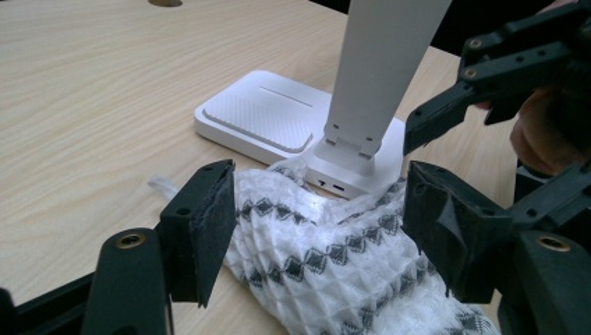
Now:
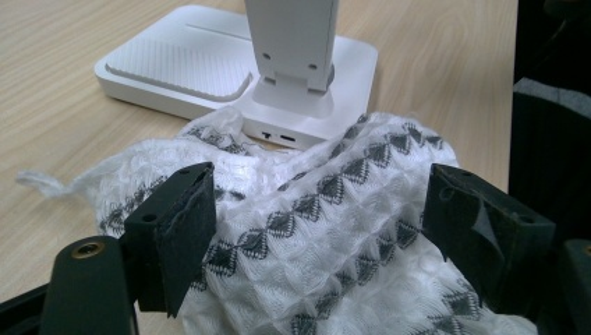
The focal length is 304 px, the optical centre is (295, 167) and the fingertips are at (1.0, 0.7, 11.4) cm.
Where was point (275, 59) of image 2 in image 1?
[342, 129]
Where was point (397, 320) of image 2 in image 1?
[423, 327]
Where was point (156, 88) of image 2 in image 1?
[239, 134]
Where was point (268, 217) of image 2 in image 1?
[328, 245]
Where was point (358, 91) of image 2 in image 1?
[394, 159]
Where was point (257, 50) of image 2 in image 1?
[329, 121]
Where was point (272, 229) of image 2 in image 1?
[331, 254]
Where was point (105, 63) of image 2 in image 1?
[202, 109]
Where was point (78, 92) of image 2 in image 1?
[175, 128]
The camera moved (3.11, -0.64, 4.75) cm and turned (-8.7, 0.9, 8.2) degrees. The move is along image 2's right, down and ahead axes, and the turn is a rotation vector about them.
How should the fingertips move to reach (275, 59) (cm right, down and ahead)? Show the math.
In image 1: (342, 129)
Lens distortion: small
Without the rotation = (342, 129) rotated by (8.7, -0.9, -8.2) degrees = (329, 75)
Disparity in x = 329 − 275 = 54 px
Pixels from centre = 329 − 295 = 34 px
Depth = (focal length × move right − pixels from centre × move ahead) / disparity = (304 × 3.11 − 34 × 4.75) / 54 = (945.44 − 161.5) / 54 = 783.94 / 54 = 14.5 cm
Right of the camera = (x − centre x) × depth / focal length = (275 − 295) × 14.5 / 304 = -1.0 cm
Down from the camera = (y − centre y) × depth / focal length = (59 − 167) × 14.5 / 304 = -5.2 cm
Offset = (right, down, depth) − fingertips = (-1.0, -5.2, 14.5) − (1.0, 0.7, 11.4) = (-2.0, -5.9, 3.1) cm
Between the fingers? no
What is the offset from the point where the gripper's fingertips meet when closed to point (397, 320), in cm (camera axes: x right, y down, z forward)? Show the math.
In image 1: (423, 327)
Lens distortion: small
Without the rotation = (423, 327) rotated by (8.7, -0.9, -8.2) degrees = (427, 254)
Disparity in y = 254 − 320 = -66 px
Pixels from centre = 254 − 167 = 87 px
Depth = (focal length × move down − pixels from centre × move ahead) / disparity = (304 × (-0.64) − 87 × 4.75) / (-66) = (-194.56 − 413.25) / (-66) = -607.81 / (-66) = 9.2 cm
Right of the camera = (x − centre x) × depth / focal length = (397 − 295) × 9.2 / 304 = 3.1 cm
Down from the camera = (y − centre y) × depth / focal length = (320 − 167) × 9.2 / 304 = 4.6 cm
Offset = (right, down, depth) − fingertips = (3.1, 4.6, 9.2) − (1.0, 0.7, 11.4) = (2.1, 3.9, -2.2) cm
Between the fingers? no
